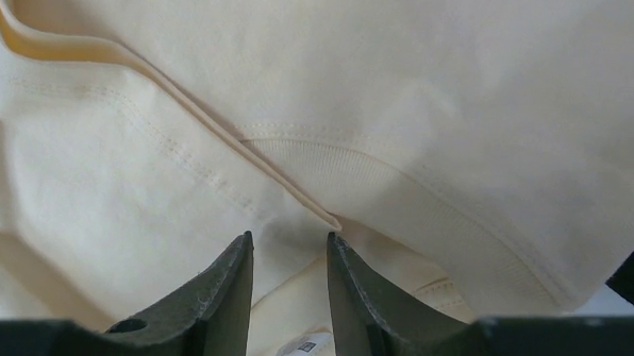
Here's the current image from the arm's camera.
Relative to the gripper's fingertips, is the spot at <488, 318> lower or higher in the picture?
lower
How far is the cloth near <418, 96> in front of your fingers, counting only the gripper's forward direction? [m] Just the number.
0.029
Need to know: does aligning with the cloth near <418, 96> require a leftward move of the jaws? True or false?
false
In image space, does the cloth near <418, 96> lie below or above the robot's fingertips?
above
